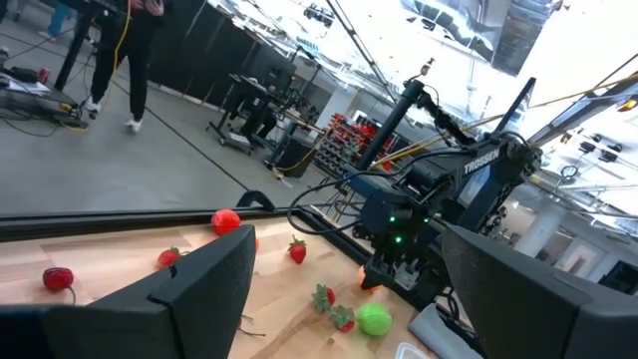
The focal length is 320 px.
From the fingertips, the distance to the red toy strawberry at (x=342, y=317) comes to 16.6 in.
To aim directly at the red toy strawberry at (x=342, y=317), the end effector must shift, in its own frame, down.
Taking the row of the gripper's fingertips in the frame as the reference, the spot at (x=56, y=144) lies above it.
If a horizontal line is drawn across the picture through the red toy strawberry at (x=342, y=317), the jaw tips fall above it.
